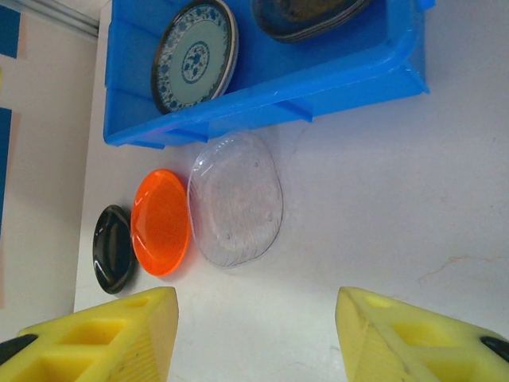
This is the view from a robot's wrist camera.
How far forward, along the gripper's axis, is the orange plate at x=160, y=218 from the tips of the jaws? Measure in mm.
320 millimeters.
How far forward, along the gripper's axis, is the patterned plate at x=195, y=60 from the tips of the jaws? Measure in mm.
360 millimeters.
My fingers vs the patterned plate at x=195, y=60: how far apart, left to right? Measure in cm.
7.8 centimeters left, approximately.
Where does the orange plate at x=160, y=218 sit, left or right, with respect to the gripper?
Left for the orange plate at x=160, y=218.
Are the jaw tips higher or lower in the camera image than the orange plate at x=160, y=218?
The jaw tips are lower in the camera image.
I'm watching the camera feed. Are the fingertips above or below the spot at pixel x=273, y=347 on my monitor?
The fingertips appear above the spot at pixel x=273, y=347 in the picture.
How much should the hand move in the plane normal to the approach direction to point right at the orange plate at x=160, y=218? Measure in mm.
Move 140 millimeters left and 169 millimeters down.
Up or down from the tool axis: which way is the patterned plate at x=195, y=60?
It's up.
